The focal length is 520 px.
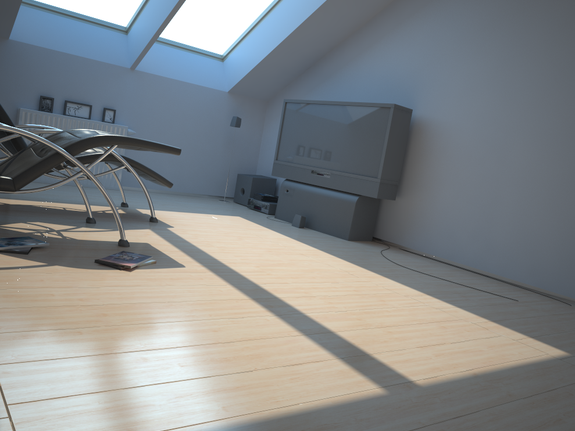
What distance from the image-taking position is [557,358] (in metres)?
2.54

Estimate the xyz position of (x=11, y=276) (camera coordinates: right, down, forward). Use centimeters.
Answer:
(-128, 28, 239)

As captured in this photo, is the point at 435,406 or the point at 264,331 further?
the point at 264,331

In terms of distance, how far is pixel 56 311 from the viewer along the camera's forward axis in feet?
6.72

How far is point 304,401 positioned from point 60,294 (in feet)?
4.07

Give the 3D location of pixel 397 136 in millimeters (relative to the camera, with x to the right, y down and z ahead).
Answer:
(1117, -802, 5213)

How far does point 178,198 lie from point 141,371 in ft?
16.6

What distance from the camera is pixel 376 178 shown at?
522 centimetres

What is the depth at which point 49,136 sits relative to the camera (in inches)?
144

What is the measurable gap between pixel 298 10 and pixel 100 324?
495cm

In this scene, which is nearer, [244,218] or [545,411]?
[545,411]

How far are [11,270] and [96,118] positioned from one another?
412cm

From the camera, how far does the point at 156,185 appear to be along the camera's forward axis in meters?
6.82

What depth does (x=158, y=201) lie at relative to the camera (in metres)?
5.96

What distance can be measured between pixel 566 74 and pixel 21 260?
4175mm

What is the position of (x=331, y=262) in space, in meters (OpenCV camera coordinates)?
(0.35, 0.37, 4.03)

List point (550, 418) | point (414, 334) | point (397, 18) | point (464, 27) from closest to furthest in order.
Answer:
point (550, 418) → point (414, 334) → point (464, 27) → point (397, 18)

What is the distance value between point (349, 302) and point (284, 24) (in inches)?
169

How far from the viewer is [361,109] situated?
17.8 ft

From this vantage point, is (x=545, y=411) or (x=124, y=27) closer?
(x=545, y=411)

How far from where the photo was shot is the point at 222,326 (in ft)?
7.21

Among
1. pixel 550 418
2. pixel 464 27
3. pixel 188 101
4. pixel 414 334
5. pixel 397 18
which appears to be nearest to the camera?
pixel 550 418

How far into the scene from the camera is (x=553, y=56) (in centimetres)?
427
